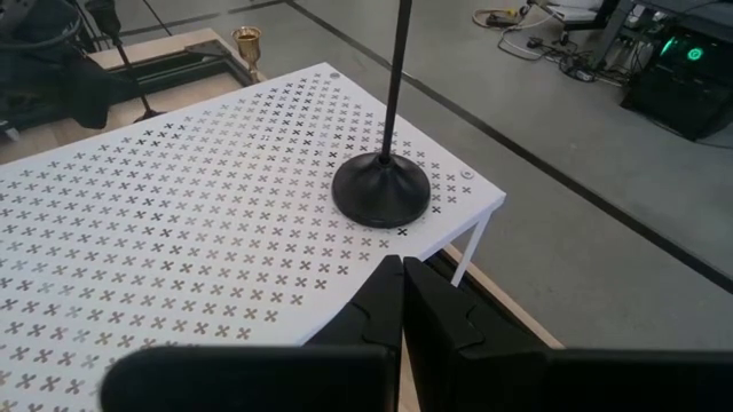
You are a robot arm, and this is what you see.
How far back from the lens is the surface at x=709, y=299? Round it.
approx. 54 inches
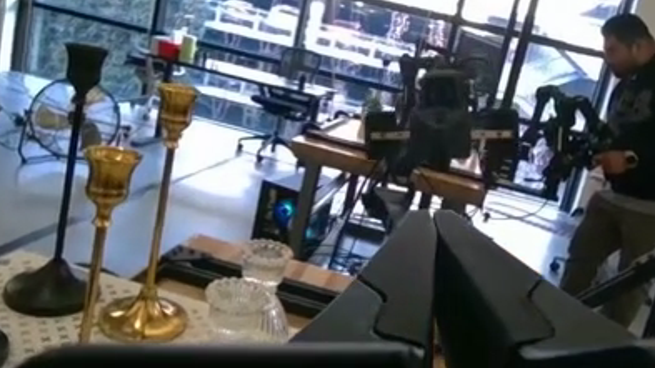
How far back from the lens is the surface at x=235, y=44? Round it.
approx. 195 inches
